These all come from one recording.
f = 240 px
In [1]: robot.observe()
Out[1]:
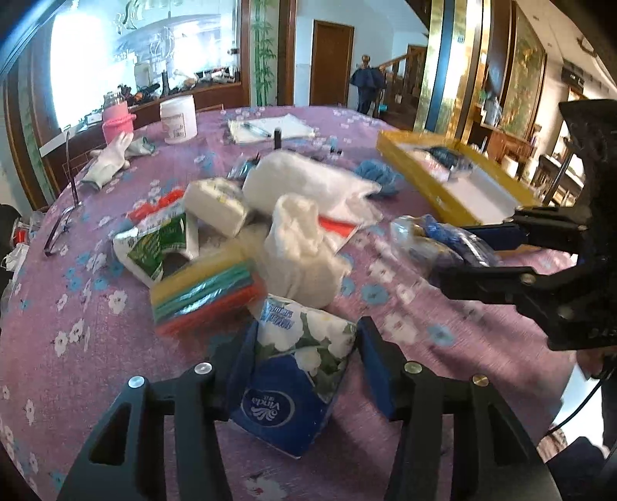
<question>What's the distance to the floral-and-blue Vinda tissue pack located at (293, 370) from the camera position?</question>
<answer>0.10 m</answer>
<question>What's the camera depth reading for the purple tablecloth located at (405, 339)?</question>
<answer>0.15 m</answer>
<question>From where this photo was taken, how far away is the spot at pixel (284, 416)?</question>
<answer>0.09 m</answer>
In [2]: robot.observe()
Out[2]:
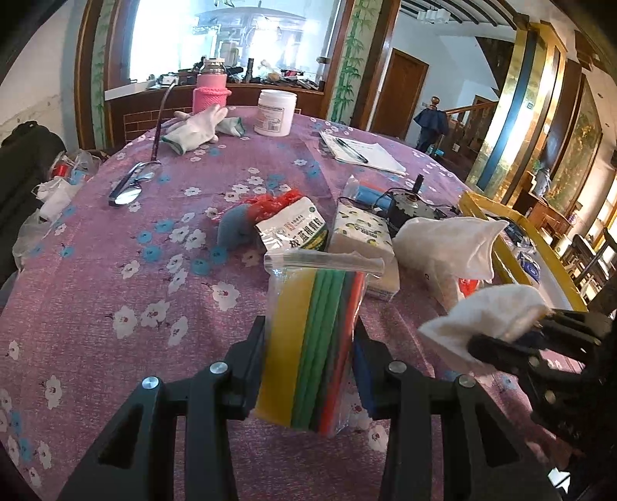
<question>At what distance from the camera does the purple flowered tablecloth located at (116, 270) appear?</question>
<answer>0.16 m</answer>
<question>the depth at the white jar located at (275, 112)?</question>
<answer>0.45 m</answer>
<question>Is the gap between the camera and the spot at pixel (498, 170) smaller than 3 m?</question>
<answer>Yes</answer>
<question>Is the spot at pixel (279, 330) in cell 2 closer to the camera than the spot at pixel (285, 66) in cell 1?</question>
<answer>Yes</answer>
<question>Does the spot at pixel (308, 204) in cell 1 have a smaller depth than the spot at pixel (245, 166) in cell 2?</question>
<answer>Yes</answer>
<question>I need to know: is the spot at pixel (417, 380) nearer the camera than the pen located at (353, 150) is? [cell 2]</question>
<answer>Yes</answer>
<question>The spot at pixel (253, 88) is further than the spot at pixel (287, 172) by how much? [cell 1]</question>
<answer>0.92 m</answer>
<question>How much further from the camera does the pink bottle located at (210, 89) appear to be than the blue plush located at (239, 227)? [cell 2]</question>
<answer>0.18 m</answer>
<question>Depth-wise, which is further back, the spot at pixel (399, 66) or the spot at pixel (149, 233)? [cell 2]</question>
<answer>The spot at pixel (399, 66)</answer>
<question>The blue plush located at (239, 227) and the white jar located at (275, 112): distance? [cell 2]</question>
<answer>0.38 m</answer>
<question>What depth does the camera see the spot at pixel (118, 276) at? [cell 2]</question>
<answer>0.16 m</answer>
